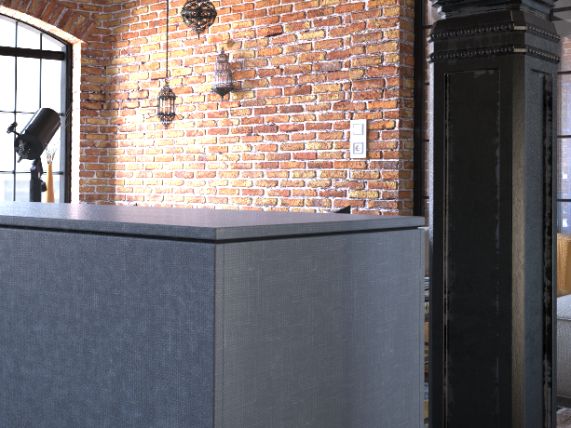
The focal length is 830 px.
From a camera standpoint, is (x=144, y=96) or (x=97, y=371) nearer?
(x=97, y=371)

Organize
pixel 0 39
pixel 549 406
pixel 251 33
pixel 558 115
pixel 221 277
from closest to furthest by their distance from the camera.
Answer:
pixel 221 277
pixel 549 406
pixel 558 115
pixel 251 33
pixel 0 39

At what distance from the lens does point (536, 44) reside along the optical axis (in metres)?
1.23

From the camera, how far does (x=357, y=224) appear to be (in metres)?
1.46

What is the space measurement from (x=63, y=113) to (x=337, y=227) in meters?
6.23

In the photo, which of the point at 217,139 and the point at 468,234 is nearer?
the point at 468,234

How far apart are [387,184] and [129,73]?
2.73 m

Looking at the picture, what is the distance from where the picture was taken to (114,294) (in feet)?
4.33

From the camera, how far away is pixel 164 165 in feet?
22.1

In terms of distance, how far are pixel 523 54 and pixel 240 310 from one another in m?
0.55

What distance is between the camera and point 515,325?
1.21 metres

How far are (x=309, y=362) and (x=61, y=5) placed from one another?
622cm

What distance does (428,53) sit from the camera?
544 cm

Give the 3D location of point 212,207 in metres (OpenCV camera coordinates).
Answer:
(-0.57, -0.05, 6.40)

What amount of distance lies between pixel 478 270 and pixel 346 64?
14.7 feet

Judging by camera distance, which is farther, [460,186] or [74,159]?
[74,159]

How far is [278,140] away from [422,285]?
4393 millimetres

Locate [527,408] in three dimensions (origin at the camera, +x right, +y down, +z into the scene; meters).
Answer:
(0.35, 0.28, 1.22)

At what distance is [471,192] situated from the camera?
1.25 m

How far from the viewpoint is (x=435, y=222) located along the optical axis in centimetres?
128

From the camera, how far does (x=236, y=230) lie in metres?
1.21

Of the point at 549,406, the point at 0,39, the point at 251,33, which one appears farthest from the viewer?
the point at 0,39

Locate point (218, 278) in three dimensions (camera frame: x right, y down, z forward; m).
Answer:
(-0.10, 0.09, 1.18)
